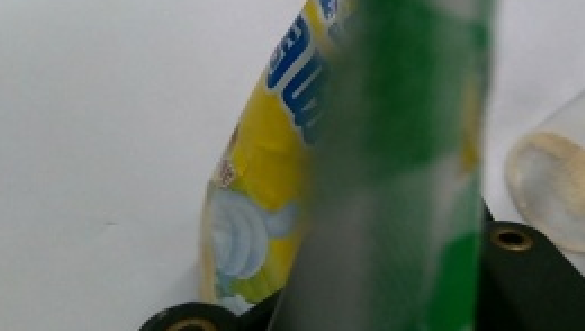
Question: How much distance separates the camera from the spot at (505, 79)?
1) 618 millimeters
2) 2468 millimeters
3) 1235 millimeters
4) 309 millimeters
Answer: 4) 309 millimeters

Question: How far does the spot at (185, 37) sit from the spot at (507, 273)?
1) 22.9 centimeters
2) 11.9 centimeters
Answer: 1) 22.9 centimeters

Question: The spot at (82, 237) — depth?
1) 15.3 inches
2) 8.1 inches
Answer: 2) 8.1 inches

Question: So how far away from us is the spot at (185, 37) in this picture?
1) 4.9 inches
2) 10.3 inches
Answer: 2) 10.3 inches

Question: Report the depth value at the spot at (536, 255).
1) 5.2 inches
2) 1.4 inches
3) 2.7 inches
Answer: 3) 2.7 inches

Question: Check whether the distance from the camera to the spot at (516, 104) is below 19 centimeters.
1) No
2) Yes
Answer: 1) No

